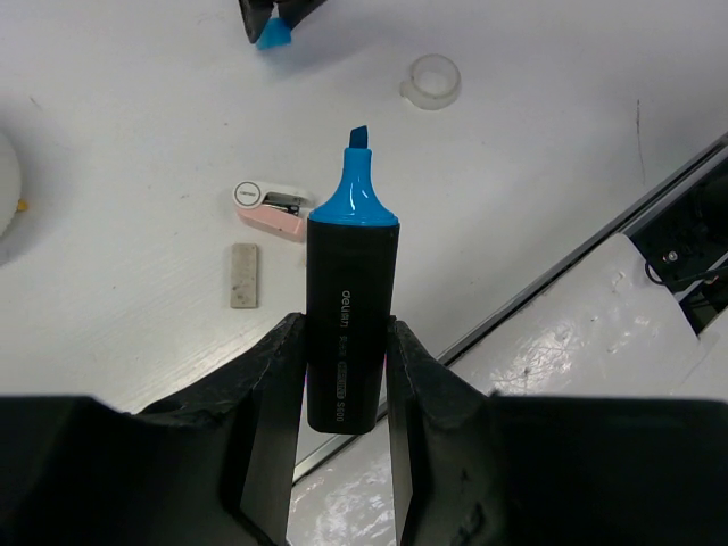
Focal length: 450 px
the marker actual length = 100 millimeters
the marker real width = 26 millimeters
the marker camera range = 129 millimeters
